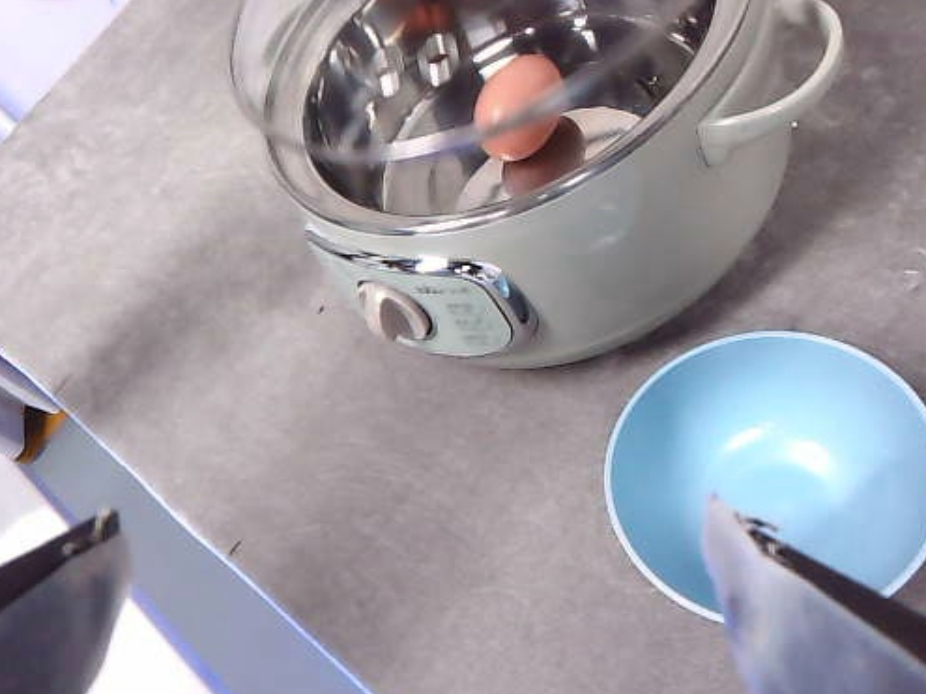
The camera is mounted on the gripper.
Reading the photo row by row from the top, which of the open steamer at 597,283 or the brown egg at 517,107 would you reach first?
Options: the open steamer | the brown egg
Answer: the brown egg
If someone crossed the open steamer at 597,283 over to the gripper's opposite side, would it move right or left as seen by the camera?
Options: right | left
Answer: left
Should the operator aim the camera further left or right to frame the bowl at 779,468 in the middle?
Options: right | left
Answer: right
